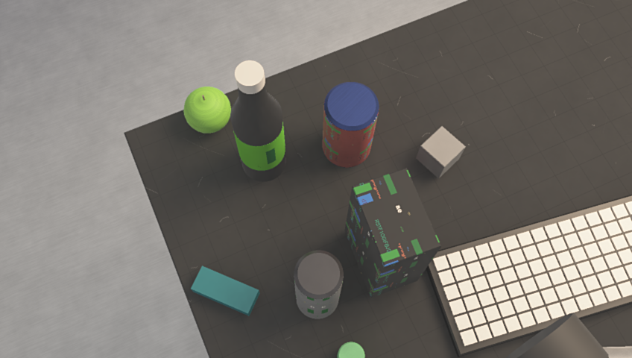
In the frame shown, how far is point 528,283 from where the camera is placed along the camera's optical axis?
0.809m

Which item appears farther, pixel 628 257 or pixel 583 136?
pixel 583 136

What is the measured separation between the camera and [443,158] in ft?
2.765

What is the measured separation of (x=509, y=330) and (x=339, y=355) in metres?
0.209

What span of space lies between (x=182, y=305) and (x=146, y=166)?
1.999 ft

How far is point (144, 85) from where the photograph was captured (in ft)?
5.280

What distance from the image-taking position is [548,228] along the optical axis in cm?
83.5

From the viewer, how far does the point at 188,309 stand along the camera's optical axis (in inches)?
55.50

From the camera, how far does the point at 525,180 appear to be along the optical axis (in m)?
0.877

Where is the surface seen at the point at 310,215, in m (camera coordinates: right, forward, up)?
(-0.007, 0.857, -0.048)

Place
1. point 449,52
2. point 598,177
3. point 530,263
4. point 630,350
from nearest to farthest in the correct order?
point 630,350 < point 530,263 < point 598,177 < point 449,52

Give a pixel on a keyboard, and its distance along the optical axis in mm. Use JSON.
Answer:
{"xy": [535, 275], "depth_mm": 816}

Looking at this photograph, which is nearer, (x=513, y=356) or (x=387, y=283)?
(x=513, y=356)

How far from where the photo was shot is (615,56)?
950 mm

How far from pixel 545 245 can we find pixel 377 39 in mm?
374

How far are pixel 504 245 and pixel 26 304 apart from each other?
1.059m

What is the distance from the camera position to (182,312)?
4.617ft

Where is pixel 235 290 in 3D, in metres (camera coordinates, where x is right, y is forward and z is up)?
(-0.098, 0.801, -0.137)

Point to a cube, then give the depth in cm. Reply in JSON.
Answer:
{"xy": [440, 152], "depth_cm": 84.6}
